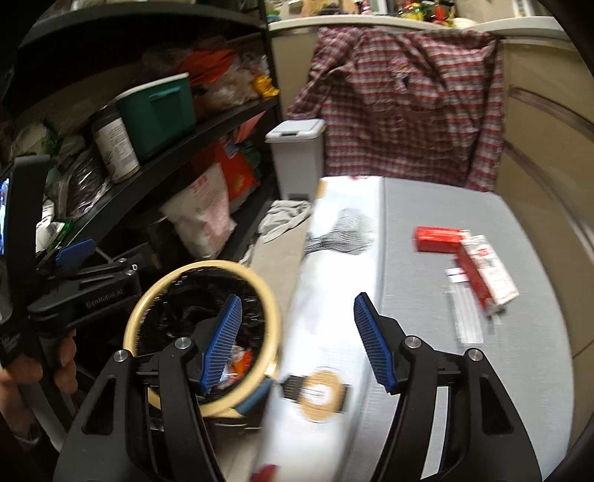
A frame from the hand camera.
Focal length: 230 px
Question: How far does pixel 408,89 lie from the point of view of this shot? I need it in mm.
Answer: 626 millimetres

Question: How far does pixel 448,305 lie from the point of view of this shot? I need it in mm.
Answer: 251 millimetres

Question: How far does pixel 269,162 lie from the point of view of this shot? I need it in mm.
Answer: 1044 millimetres

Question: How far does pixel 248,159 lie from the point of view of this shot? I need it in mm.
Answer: 867 millimetres

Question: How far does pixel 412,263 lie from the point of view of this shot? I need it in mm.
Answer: 314 millimetres

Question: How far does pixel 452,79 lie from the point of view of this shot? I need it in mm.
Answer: 425 millimetres

